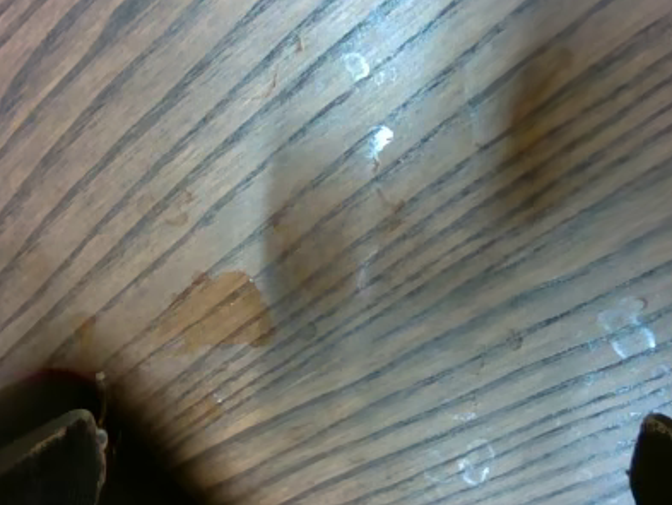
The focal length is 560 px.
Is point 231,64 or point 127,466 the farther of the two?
point 127,466

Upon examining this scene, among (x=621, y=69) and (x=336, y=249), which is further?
(x=336, y=249)

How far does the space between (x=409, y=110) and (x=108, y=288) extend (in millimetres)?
103

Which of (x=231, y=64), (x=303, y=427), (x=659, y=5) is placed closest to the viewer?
(x=659, y=5)

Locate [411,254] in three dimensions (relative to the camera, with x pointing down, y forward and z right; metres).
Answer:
(0.000, 0.145, 0.020)

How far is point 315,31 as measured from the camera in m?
0.13

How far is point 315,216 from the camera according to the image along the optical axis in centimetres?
14.7

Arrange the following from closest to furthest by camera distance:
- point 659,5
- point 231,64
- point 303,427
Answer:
point 659,5 < point 231,64 < point 303,427

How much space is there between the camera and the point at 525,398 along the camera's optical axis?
150 millimetres

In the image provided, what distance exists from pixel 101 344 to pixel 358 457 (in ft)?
0.28

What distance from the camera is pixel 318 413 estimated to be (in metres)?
0.17

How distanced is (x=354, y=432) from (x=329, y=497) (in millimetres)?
27

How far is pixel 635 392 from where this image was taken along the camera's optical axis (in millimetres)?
143

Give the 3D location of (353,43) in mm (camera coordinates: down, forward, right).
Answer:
(-50, 131, 4)

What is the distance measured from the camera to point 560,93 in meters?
0.12

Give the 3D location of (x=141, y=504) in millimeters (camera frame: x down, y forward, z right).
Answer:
(75, 170, -58)

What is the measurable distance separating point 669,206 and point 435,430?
0.284ft

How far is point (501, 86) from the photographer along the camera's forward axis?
0.415 feet

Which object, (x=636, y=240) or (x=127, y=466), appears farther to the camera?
(x=127, y=466)

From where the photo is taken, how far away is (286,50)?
13.5 centimetres

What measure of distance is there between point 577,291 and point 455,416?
0.162 feet

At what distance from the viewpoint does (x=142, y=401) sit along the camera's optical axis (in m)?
0.18

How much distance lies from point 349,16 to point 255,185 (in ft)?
0.16
